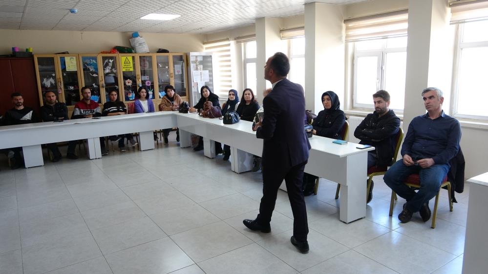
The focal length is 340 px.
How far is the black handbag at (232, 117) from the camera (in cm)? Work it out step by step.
Edges: (222, 119), (239, 119)
Real size ≈ 24.8 cm
Apparent size = 239 − 222 = 17 px
Distance from the camera = focal length × real size ÷ apparent size = 340 × 24.8 ÷ 17 = 496.0 cm
